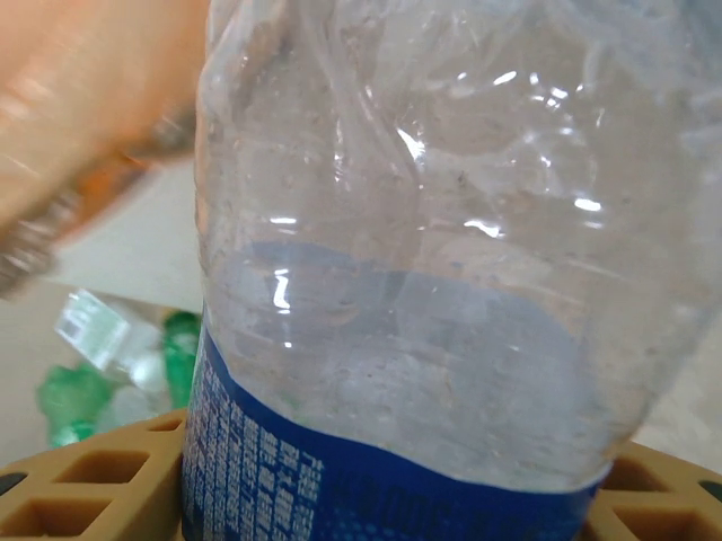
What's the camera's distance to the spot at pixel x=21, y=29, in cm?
about 12.3 centimetres

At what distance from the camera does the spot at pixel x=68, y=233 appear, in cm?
about 18.3 centimetres

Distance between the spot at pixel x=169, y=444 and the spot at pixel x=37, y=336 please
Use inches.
about 23.5 inches

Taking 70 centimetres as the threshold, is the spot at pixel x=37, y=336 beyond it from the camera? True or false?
false

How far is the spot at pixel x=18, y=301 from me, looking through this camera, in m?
about 0.576 metres

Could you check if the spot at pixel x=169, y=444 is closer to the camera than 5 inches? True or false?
true

